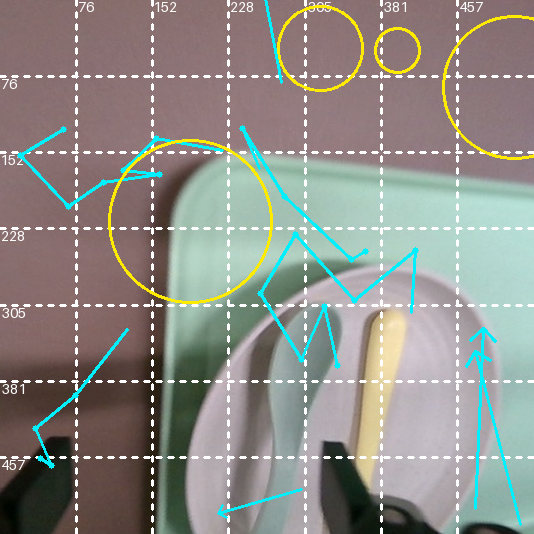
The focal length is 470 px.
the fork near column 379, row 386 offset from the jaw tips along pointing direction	10.4 centimeters
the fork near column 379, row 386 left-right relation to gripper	right
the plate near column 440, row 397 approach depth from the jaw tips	12.7 centimeters
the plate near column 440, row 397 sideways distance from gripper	right 14.5 centimeters
